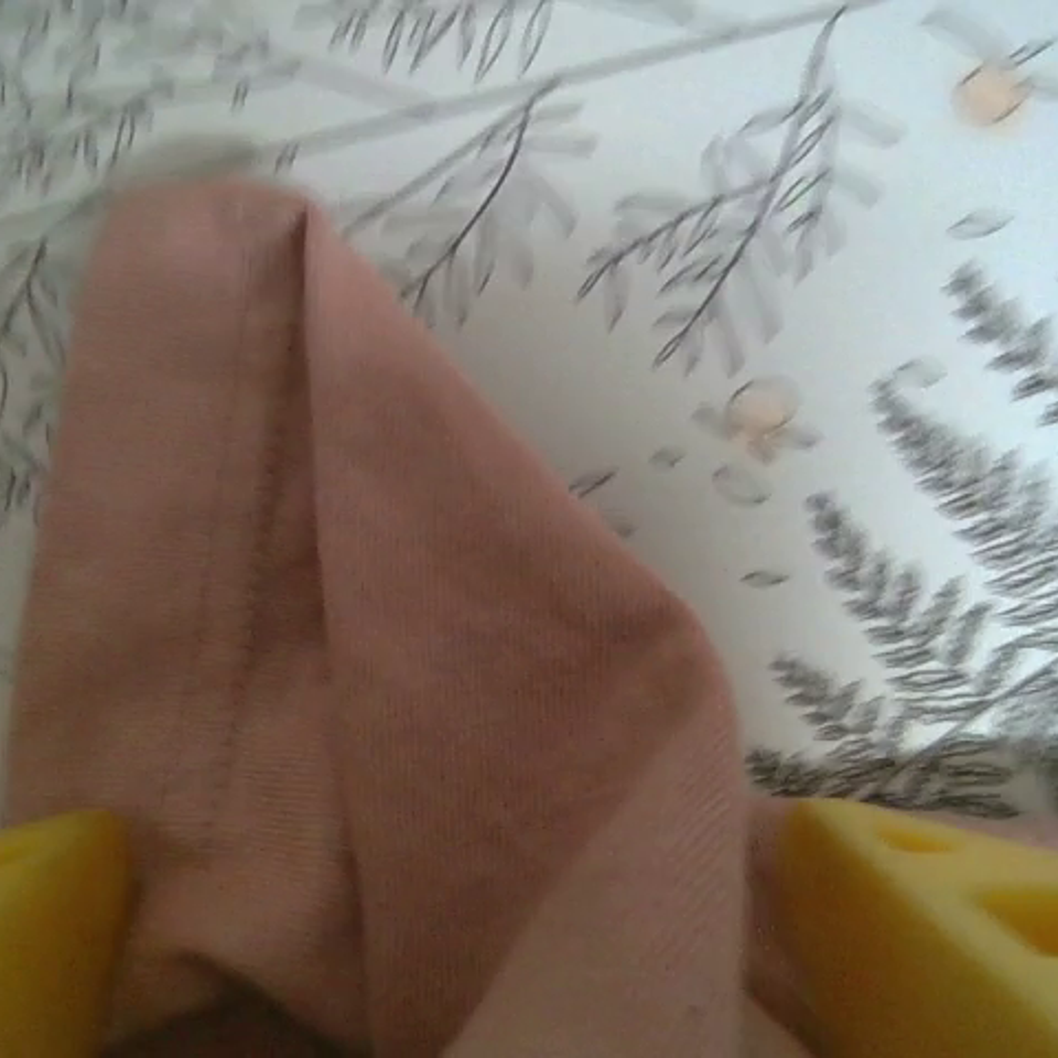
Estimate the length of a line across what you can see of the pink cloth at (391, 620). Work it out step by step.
Physical span: about 7.5 cm
Edges: (25, 620), (693, 620)
Span in pixels = 693 - 25 = 668 px
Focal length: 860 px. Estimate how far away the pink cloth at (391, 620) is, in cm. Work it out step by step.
Distance = focal length * physical span / span in pixels = 860 * 7.5 / 668 = 9.7 cm
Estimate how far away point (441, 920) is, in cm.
8.6
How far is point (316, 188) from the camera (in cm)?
10.9
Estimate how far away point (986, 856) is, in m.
0.07
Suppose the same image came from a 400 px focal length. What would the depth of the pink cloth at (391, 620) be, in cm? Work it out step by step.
Distance = focal length * physical span / span in pixels = 400 * 7.5 / 668 = 4.5 cm
